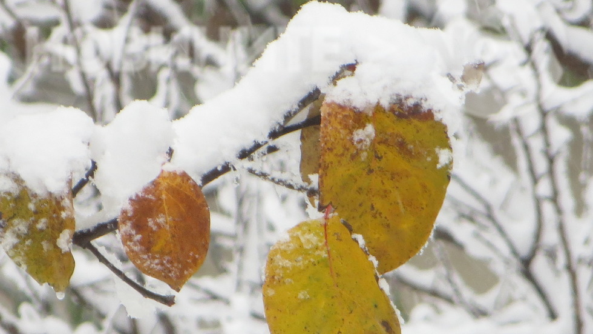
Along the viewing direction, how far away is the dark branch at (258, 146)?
12 inches
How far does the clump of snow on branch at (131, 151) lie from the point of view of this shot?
12 inches
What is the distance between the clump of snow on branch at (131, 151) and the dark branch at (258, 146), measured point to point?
2 inches
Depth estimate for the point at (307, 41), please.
12 inches
